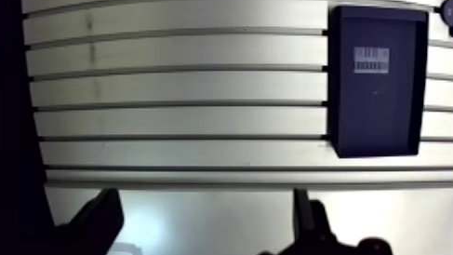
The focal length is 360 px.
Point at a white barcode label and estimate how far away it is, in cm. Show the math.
Location: (371, 58)
Edge pixels: (371, 46), (371, 73)
Apparent span = 73 − 46 = 27 px
Physical span ≈ 3.6 cm
Depth = focal length × physical span ÷ apparent span = 360 × 3.6 ÷ 27 = 48.0 cm
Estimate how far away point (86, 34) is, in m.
0.437
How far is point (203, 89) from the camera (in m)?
0.479
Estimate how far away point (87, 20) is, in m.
0.431
